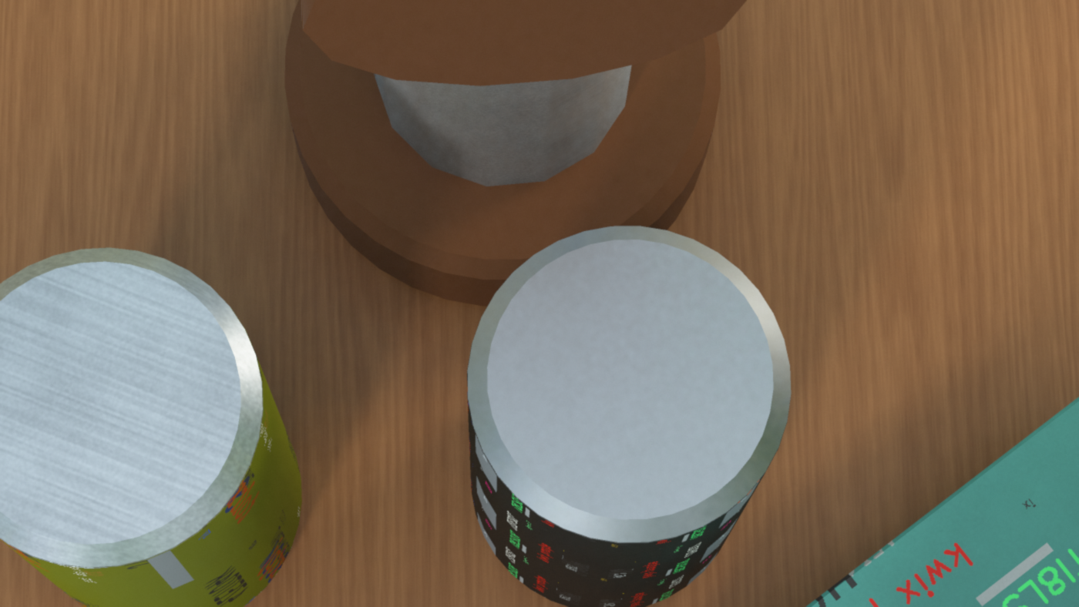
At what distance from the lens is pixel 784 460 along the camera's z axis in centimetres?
64.9

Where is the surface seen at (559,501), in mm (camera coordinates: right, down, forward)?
(4, 39, 523)

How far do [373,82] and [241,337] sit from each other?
0.120 m

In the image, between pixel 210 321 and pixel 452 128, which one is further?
pixel 452 128

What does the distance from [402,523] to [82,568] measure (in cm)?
13.4

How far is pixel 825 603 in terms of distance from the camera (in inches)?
23.40

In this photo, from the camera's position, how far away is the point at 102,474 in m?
0.522

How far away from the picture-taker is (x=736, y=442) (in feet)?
1.725

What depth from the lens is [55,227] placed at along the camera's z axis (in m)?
0.660

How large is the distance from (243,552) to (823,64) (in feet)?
0.674

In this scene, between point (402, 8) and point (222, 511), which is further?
point (222, 511)

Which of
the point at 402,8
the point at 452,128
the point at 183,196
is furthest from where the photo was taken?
the point at 183,196

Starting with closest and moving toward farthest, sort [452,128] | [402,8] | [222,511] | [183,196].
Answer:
[402,8] → [222,511] → [452,128] → [183,196]

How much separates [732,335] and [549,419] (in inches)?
1.61

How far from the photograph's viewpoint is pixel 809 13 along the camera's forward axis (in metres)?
0.677

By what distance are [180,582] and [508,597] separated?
105 millimetres

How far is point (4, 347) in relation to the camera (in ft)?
1.732

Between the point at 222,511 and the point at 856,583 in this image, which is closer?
the point at 222,511

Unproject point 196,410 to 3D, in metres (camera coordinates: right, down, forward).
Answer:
(-0.069, 0.022, 0.525)

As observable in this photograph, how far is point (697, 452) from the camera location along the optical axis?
0.525 meters

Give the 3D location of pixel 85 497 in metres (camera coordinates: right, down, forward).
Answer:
(-0.090, 0.039, 0.521)

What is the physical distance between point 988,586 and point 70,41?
270 millimetres

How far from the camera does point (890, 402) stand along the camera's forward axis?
65.3 cm
